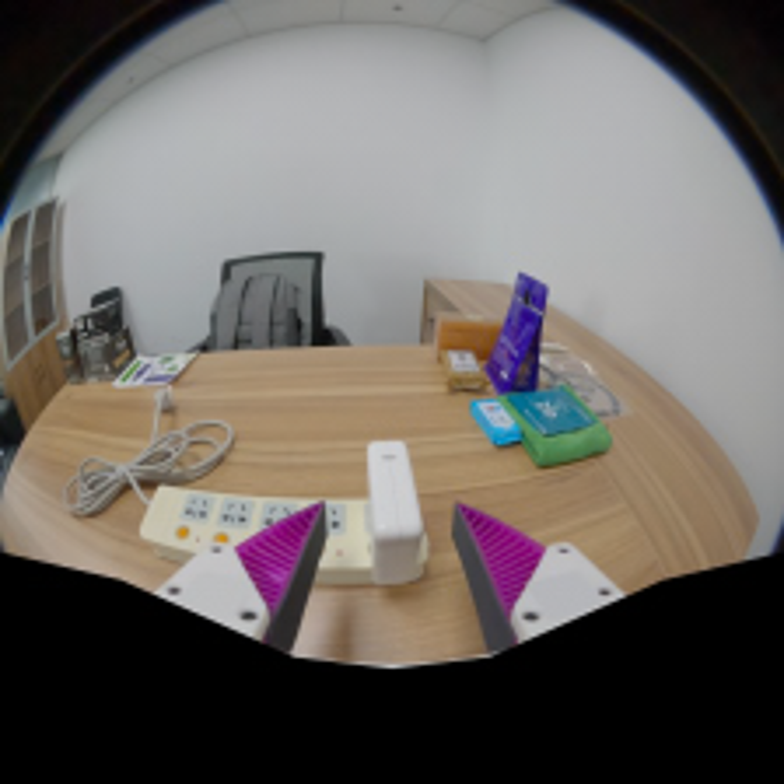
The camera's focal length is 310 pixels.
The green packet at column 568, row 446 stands 2.7cm high.
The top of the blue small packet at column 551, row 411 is 3.3cm above the table.
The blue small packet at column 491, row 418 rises 2.2cm from the table.
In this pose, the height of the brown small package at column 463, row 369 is 3.5cm.
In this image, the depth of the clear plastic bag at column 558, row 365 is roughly 58.3cm.
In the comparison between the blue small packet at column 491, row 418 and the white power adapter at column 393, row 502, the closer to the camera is the white power adapter.
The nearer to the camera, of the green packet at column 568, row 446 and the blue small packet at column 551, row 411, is the green packet.
